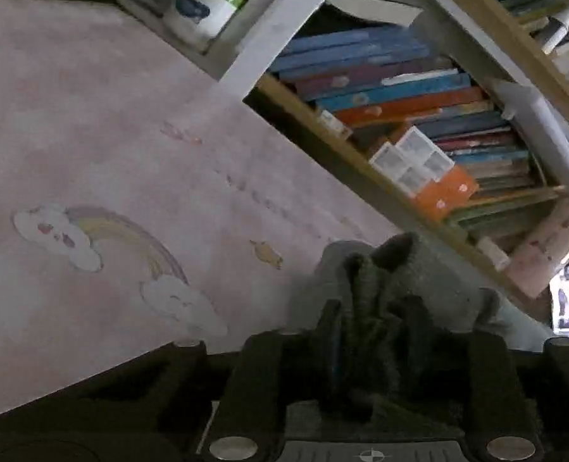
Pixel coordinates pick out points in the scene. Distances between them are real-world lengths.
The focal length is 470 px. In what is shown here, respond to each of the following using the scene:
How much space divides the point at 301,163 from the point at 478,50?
41.6cm

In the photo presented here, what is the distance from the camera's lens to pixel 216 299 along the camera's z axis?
0.228 meters

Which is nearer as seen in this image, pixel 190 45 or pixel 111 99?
pixel 111 99

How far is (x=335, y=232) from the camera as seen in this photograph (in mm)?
442

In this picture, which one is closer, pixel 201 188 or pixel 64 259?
pixel 64 259

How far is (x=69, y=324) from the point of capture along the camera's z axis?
0.153 m

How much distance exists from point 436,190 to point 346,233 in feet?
0.876

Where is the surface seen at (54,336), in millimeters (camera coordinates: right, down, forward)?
(-79, 36, 144)

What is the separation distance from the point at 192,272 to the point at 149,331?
5.7cm

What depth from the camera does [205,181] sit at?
327 mm

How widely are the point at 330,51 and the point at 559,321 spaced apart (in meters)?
0.602

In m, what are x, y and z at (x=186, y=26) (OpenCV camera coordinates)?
(-0.148, -0.283, 0.613)

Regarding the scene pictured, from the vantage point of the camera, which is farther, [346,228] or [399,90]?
[399,90]

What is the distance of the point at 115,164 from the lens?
0.260 metres

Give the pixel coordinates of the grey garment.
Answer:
(380,297)

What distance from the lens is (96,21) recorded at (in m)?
0.428

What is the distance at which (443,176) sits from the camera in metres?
0.656

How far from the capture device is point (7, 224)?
0.536 feet
